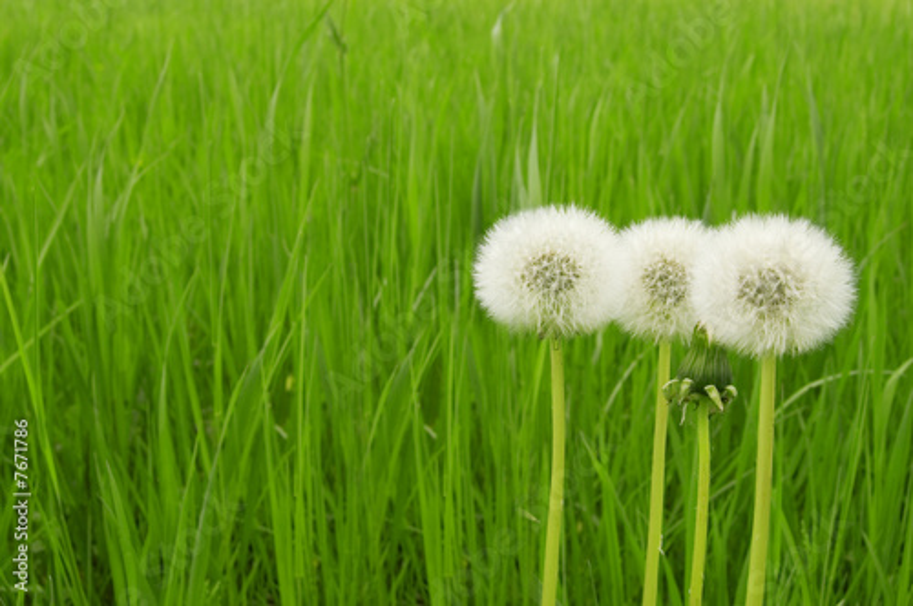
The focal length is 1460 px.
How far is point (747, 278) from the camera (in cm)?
44.4
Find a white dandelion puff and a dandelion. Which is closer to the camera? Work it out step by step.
White dandelion puff: at (773, 287), depth ≈ 44.5 cm
Dandelion: at (661, 276), depth ≈ 49.0 cm
Comparison: 44.5 < 49.0
Closer: white dandelion puff
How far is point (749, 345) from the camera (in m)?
0.442
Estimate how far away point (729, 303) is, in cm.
44.1
